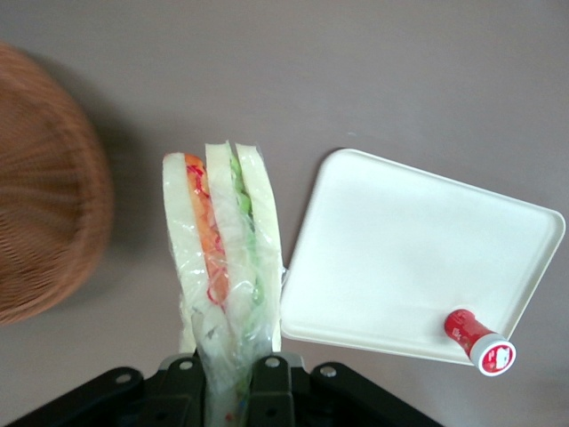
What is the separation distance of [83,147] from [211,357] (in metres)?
0.274

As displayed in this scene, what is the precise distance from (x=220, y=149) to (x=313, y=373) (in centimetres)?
12.0

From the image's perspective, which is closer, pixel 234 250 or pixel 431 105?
pixel 234 250

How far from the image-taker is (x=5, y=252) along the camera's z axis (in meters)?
0.376

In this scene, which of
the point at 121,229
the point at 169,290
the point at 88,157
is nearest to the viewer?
the point at 88,157

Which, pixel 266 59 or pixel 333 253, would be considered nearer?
pixel 266 59

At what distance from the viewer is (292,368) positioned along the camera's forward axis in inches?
4.76

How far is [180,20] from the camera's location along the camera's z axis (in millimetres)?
352

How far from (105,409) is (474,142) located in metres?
0.474

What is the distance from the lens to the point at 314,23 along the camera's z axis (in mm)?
372

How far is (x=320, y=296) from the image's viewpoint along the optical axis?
0.466m

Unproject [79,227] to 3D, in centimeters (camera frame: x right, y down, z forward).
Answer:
(-22.9, 1.0, 37.8)

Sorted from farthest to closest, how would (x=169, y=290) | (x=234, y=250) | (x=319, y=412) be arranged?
(x=169, y=290) > (x=234, y=250) > (x=319, y=412)

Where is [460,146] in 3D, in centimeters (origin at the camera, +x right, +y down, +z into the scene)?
(22.2, -9.1, 43.7)

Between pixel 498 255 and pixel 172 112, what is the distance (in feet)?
1.561

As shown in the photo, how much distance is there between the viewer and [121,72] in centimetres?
35.6

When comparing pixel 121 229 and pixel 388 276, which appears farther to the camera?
pixel 388 276

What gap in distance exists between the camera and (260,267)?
146 mm

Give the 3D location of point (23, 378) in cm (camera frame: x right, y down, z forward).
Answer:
(-33.6, 20.5, 43.9)

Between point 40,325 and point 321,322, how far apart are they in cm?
35.6

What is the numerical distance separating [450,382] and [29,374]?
606mm

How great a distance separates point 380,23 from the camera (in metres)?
0.382

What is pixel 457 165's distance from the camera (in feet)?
1.459
